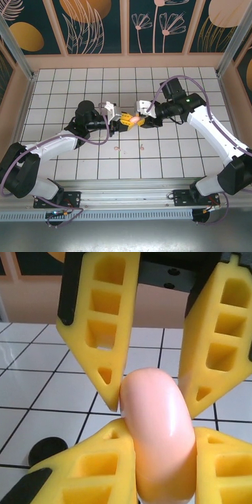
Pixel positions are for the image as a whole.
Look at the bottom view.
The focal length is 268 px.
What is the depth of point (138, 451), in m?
0.077
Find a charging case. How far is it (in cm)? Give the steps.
Location: (159, 436)
Edge pixels: (133, 442), (194, 430)
Span in the image = sqrt((194 - 133)**2 + (442 - 430)**2) = 62 px
Real span ~ 1.8 cm
Depth = focal length * real span / span in the image = 268 * 1.8 / 62 = 7.8 cm
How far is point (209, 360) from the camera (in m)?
0.112
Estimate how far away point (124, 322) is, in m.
0.095
